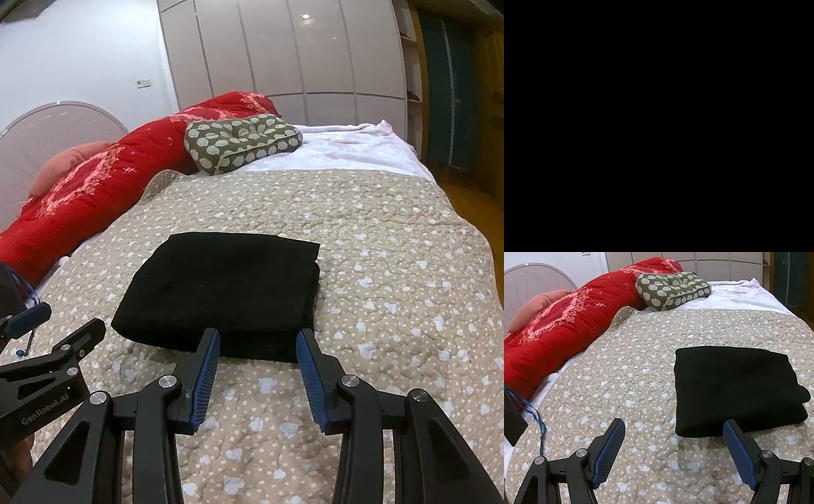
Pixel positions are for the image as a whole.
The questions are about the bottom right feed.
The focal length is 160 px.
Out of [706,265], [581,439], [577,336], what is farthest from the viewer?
[706,265]

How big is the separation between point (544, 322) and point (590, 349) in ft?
0.97

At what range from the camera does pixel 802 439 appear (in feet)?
0.49

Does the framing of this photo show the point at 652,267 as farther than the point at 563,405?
Yes

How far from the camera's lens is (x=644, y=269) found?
0.78 metres

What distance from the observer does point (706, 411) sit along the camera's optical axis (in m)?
0.17

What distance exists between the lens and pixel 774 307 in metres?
0.56

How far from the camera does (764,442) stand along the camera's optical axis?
17.0 centimetres

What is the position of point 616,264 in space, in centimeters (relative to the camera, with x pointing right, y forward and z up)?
(-67.1, 185.4, 167.0)

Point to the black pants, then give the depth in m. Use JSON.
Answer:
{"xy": [737, 389], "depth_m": 0.196}

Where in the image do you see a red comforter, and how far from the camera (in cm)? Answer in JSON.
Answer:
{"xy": [551, 329], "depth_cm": 42.5}

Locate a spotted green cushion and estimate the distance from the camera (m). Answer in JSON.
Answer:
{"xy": [673, 290], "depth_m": 0.623}

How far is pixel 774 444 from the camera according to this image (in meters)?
0.16

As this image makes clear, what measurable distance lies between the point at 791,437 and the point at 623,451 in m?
0.25

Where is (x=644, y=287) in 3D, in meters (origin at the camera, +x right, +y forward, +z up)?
(-0.069, 0.611, 0.394)

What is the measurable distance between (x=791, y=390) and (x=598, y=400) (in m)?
0.33

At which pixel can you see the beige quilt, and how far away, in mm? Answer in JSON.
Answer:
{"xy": [634, 374], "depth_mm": 340}

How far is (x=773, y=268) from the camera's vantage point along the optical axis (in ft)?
5.36

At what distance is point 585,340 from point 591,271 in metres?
1.85

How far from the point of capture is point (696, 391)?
0.647 ft

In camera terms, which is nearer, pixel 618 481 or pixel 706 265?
pixel 618 481
